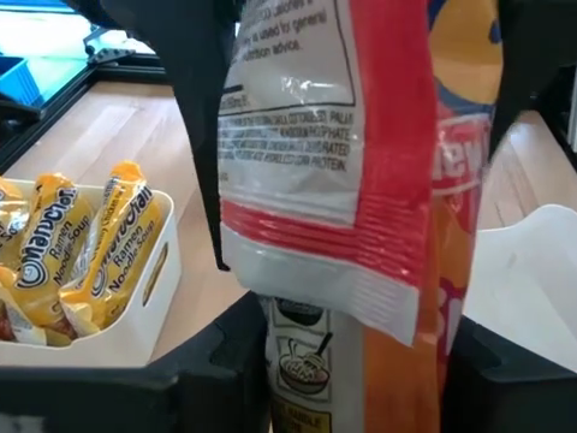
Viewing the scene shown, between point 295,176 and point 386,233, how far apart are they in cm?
1.7

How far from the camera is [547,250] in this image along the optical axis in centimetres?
34.3

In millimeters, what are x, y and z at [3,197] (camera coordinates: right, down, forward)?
(-230, -15, 313)

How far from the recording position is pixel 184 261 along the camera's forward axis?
0.389m

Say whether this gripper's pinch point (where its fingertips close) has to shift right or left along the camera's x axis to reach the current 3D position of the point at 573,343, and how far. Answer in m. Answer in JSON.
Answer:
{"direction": "right", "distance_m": 0.234}

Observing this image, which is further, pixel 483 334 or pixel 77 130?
pixel 77 130

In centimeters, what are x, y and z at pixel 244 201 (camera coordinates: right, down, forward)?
(-0.8, -0.3, 6.8)

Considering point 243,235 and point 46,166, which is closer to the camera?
point 243,235

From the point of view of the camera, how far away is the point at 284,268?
0.217 ft

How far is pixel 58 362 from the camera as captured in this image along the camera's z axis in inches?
10.65

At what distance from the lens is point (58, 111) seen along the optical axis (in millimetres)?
578

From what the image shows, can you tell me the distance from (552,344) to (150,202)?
0.354m

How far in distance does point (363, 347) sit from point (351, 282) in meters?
0.012

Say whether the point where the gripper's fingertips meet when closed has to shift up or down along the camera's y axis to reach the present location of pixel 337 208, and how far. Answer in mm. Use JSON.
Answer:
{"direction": "up", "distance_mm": 22}

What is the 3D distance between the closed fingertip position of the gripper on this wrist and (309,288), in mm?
46

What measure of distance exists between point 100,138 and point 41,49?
296.7cm

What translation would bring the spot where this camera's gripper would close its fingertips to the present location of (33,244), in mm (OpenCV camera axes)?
(-183, -1, 153)

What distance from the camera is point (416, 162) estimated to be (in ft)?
0.183

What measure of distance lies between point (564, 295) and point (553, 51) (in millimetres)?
325

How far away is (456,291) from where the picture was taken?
61 millimetres

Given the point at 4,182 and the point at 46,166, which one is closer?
the point at 4,182

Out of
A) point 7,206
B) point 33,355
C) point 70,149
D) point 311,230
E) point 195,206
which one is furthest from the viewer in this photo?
point 70,149

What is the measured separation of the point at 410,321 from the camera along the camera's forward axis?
0.192ft

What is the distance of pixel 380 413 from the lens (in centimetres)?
6.6

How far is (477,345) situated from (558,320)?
354 mm

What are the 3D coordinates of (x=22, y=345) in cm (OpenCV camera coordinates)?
(-18.1, 8.8, 26.3)

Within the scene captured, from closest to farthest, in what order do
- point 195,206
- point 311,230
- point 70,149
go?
1. point 311,230
2. point 195,206
3. point 70,149
